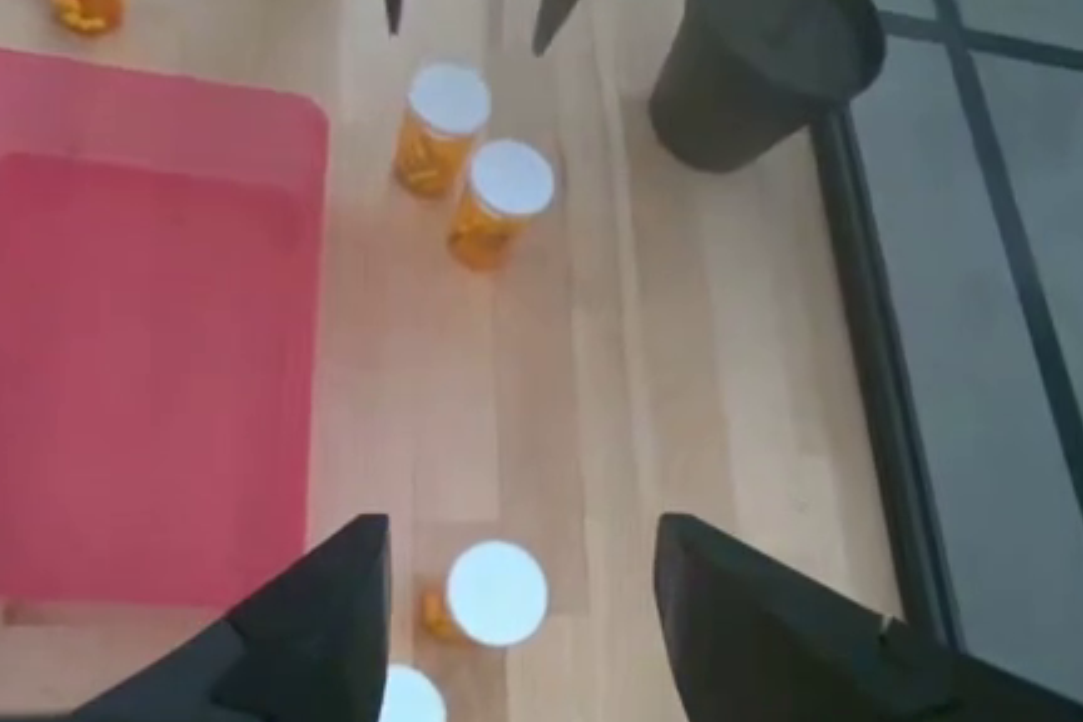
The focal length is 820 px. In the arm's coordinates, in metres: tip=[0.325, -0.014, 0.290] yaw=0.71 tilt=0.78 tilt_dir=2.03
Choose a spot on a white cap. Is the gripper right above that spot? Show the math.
White cap: at (495, 582)
Spot straight below the gripper: (301, 698)
Gap right in the image ≈ 0.074 m
Gap up in the image ≈ 0.045 m
Image right, in the arm's axes = (cos(yaw), sin(yaw)) = (cos(0.71), sin(0.71)) = (0.758, 0.652)
Image up, in the arm's axes = (-sin(yaw), cos(yaw)) = (-0.652, 0.758)
Move = gap right × image right + gap up × image up = 0.074 × (0.758, 0.652) + 0.045 × (-0.652, 0.758) = (0.027, 0.082) m
New position = tip + move = (0.325, -0.014) + (0.027, 0.082) = (0.352, 0.068) m
Distance to move = √(0.027² + 0.082²) = 0.086 m
Lined up (within 0.02 m)? 0.086 ≥ 0.02, so no
